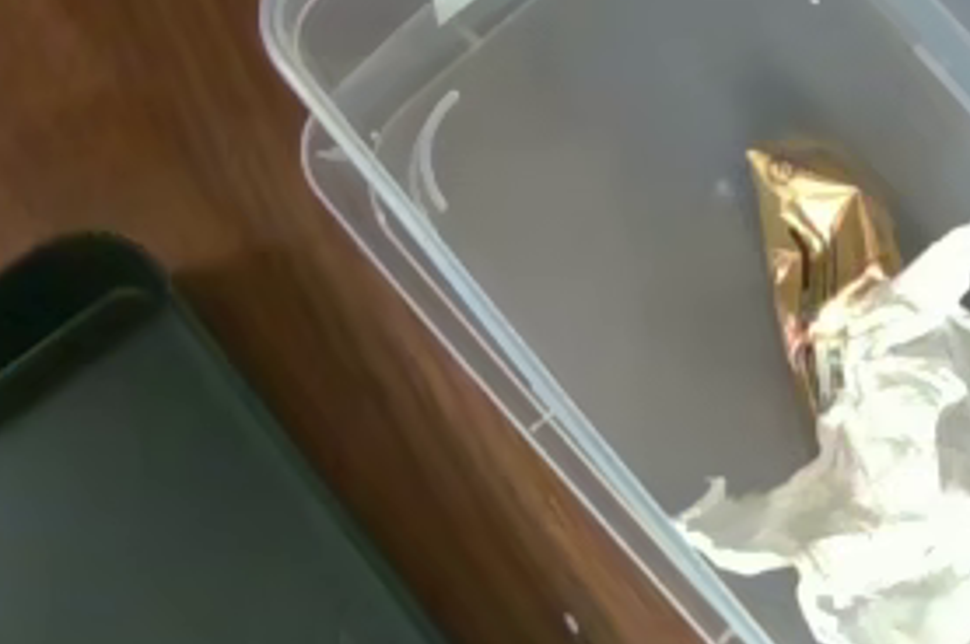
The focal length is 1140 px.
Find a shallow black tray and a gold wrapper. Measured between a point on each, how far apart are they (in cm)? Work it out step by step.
Shallow black tray: pixel (40, 516), depth ≈ 33.6 cm
Gold wrapper: pixel (824, 222), depth ≈ 33.1 cm
Difference across the image ≈ 24.7 cm
Depth difference = 33.6 - 33.1 = 0.5 cm
Straight-line distance = √(difference across the image² + depth difference²) = √(24.7² + 0.5²) = 24.7 cm
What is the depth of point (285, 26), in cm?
27.3
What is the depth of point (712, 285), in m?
0.356
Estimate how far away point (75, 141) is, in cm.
35.2
